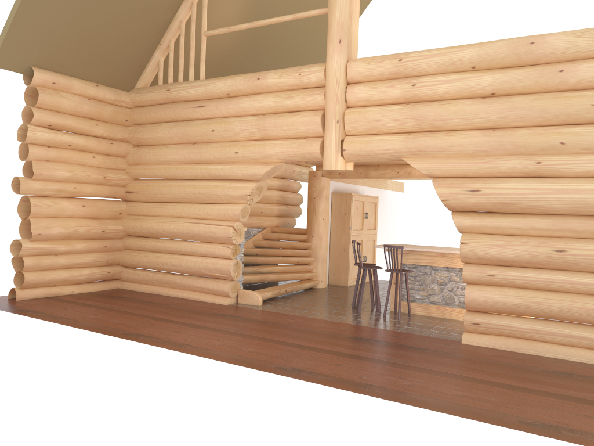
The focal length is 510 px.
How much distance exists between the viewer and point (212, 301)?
1016cm

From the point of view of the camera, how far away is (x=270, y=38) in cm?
1336

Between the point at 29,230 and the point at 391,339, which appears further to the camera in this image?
the point at 29,230

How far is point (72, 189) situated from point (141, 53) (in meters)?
3.25

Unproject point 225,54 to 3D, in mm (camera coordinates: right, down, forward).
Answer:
(-1758, -4154, 12724)

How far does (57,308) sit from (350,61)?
6.66m

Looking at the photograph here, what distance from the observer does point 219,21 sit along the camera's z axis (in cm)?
1184

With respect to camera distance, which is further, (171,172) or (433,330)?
(171,172)

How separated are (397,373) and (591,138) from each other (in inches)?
159

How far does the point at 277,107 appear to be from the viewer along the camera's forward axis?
31.3 feet

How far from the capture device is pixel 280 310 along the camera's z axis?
9590 mm

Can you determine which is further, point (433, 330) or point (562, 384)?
point (433, 330)

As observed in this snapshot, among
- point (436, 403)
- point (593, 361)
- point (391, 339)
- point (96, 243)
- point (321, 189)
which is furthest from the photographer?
point (321, 189)

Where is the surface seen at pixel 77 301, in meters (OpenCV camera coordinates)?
(-4.18, 1.49, 9.79)

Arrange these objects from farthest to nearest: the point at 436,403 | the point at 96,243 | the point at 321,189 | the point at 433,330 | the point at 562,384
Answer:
1. the point at 321,189
2. the point at 96,243
3. the point at 433,330
4. the point at 562,384
5. the point at 436,403

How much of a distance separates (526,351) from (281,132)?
5.41m

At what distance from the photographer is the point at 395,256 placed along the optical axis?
32.8 ft

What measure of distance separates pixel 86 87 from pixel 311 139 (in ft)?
16.1

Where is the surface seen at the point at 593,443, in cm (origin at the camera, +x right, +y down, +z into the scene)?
(247, 184, 429)

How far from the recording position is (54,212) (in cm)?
1016

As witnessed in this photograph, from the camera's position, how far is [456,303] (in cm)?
945

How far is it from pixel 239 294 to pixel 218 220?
5.01 feet

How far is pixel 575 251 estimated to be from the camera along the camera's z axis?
6.92 metres
